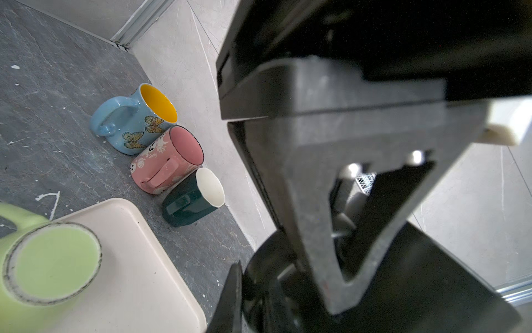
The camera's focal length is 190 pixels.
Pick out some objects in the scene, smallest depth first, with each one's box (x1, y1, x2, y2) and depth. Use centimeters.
1. white tray: [46, 198, 206, 333], 27.5 cm
2. pink mug: [130, 126, 204, 194], 32.5 cm
3. blue mug: [90, 83, 177, 155], 33.3 cm
4. dark green mug: [162, 168, 225, 226], 33.5 cm

